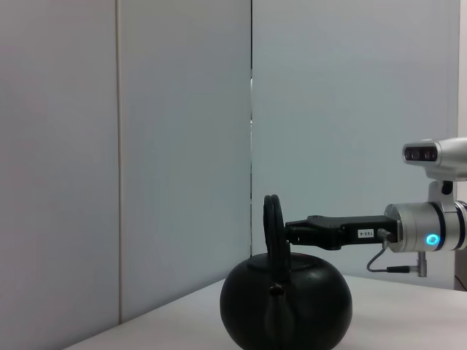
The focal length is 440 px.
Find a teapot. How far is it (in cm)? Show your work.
Position in the image: (286, 300)
Edge pixels: (228, 331), (317, 257)
Apparent size = √((317 - 228)² + (331 - 257)²) = 116 px
Physical size ≈ 12.8 cm
Distance = focal length · physical size / apparent size = 440 · 12.8 / 116 = 48.6 cm
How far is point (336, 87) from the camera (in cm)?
87.5
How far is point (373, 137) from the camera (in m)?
0.847
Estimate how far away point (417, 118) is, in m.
0.808
